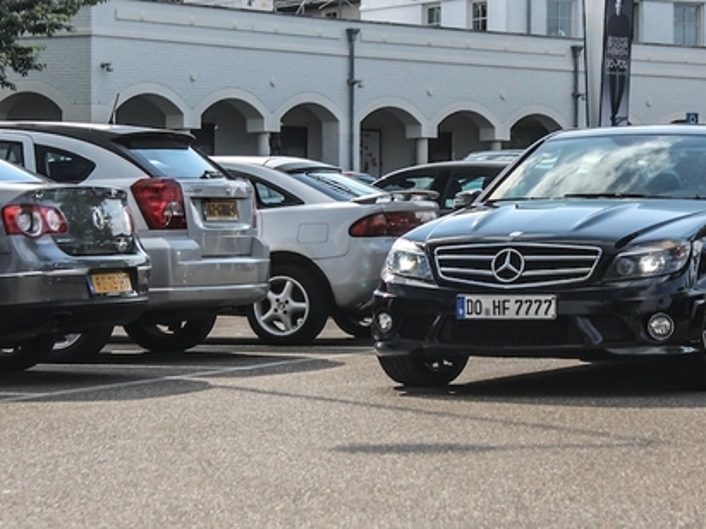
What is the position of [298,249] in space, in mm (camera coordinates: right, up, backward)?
(-428, 114, -15041)

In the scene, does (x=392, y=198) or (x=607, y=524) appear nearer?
(x=607, y=524)

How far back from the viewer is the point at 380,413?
31.2 ft

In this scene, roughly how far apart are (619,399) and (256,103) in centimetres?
3777

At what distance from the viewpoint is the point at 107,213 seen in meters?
11.8

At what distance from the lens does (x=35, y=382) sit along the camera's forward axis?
38.8ft

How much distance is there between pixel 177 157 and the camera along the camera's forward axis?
44.9 ft

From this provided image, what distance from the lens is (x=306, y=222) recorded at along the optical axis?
15.1 metres

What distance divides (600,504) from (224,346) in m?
8.72

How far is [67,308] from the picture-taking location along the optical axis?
1140 centimetres

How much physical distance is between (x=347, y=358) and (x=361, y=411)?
389cm

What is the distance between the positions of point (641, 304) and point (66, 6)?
29.3 meters

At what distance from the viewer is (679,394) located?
10.2 m

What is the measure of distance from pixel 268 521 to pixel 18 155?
7640mm

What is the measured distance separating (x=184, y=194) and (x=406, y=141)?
41285mm

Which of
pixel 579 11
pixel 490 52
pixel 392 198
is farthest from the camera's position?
pixel 579 11

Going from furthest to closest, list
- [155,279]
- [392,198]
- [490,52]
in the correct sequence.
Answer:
[490,52], [392,198], [155,279]

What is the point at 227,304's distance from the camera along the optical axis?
44.4ft

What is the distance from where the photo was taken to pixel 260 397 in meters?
10.4

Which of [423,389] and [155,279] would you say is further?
[155,279]

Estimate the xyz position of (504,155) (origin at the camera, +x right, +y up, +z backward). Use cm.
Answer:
(208, 150, -2651)

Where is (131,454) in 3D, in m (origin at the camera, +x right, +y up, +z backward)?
(-0.92, -0.79, -8.05)

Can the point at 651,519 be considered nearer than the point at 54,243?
Yes
